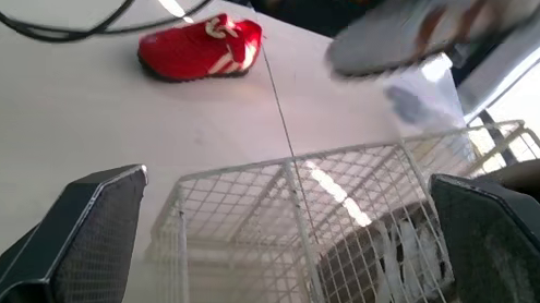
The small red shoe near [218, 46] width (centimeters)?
Approx. 6.7 cm
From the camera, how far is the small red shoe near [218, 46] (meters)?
Approx. 0.503 m
